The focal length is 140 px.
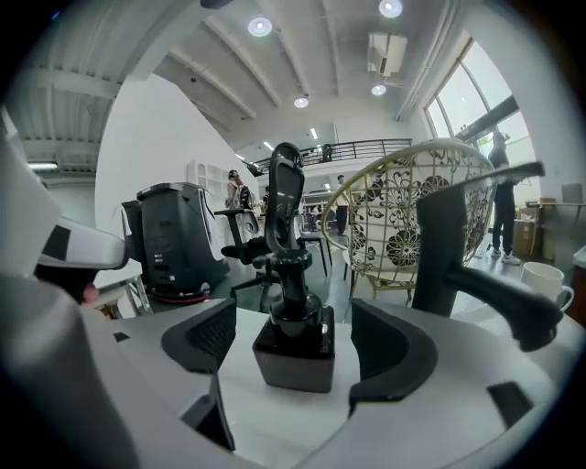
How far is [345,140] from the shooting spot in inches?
185.80

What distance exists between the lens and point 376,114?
3.871 m

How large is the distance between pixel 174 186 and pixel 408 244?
1.409 m

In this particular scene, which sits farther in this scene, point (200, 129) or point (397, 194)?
point (200, 129)

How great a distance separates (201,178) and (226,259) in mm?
1755

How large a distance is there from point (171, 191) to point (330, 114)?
6181 mm

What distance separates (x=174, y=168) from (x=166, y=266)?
1957 millimetres

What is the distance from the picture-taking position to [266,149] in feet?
19.241

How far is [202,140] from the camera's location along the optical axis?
94.26 inches

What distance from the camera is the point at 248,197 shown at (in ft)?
7.163

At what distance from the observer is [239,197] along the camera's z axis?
2.124 m

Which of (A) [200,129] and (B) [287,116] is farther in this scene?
(B) [287,116]

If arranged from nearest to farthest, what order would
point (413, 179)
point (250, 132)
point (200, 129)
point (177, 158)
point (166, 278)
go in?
point (413, 179) → point (166, 278) → point (177, 158) → point (200, 129) → point (250, 132)

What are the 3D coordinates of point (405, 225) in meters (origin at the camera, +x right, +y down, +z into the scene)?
(0.214, -0.012, 0.216)

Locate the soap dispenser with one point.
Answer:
[294,346]

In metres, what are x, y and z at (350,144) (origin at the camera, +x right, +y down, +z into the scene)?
(2.335, -3.466, 4.663)

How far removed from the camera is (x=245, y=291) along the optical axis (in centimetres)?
117.3

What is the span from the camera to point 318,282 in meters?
1.266
